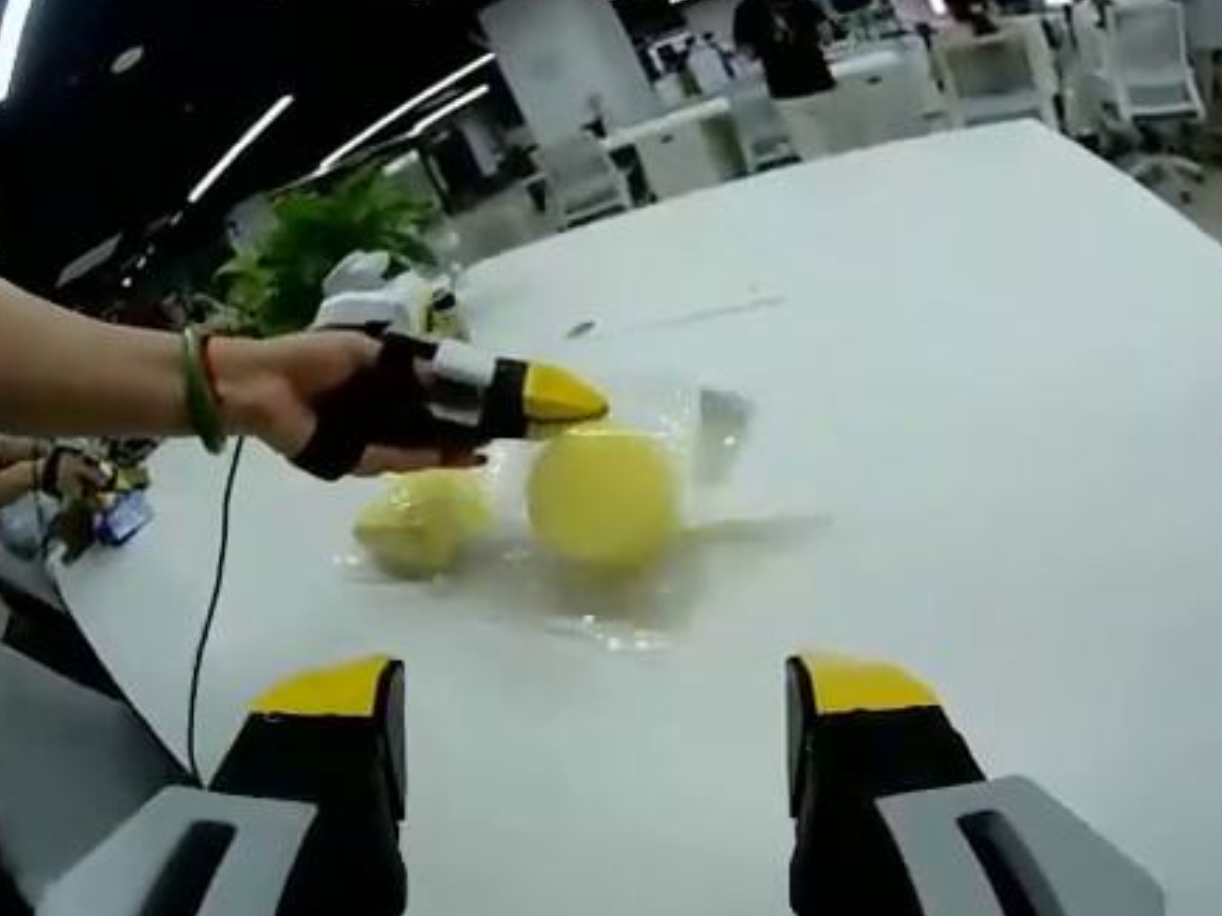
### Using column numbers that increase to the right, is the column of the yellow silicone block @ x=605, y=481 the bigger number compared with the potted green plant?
Yes

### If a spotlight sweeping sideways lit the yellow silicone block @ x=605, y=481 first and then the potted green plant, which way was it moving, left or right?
Left

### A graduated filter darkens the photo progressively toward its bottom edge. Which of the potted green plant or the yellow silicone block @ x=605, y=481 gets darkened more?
The yellow silicone block

